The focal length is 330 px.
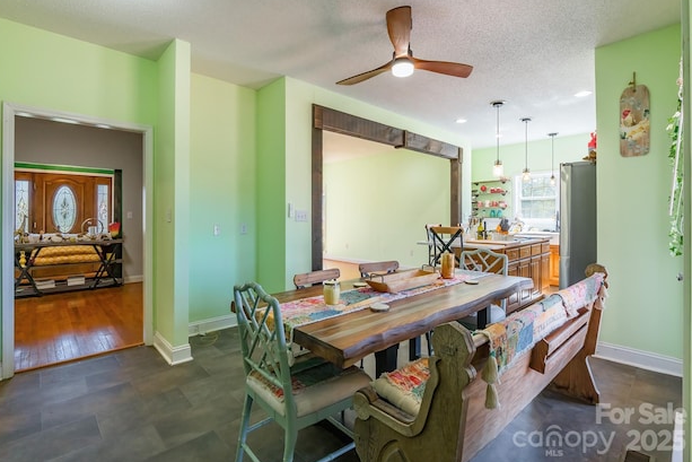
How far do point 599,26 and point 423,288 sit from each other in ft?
8.15

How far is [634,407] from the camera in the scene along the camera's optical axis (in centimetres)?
211

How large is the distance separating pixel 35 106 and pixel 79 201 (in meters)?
4.43

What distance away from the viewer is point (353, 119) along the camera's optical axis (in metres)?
4.12

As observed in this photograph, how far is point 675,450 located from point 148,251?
391cm

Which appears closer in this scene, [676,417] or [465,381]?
[465,381]

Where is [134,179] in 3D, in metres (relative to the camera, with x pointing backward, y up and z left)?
(-6.29, 0.98, 3.99)

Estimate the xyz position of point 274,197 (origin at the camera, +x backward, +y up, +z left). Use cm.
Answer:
(-364, 37, 78)

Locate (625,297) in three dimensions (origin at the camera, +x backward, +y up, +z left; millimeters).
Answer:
(-2747, -562, -2366)

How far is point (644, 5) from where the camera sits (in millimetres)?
2258

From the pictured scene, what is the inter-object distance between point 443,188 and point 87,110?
5445mm

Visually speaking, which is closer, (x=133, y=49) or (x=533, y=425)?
(x=533, y=425)

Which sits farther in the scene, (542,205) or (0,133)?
(542,205)

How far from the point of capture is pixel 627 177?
2.72 m

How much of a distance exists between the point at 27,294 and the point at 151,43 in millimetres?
4525

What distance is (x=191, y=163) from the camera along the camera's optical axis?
11.2ft

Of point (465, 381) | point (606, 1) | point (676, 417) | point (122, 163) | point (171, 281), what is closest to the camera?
point (465, 381)

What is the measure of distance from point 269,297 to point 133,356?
7.88 ft

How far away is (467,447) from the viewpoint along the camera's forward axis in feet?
3.33

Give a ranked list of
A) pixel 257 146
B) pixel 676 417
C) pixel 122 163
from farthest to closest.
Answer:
pixel 122 163 → pixel 257 146 → pixel 676 417

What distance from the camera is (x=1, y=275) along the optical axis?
2.53 m

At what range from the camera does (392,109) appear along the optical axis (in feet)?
14.9

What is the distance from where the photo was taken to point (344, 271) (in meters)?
7.15
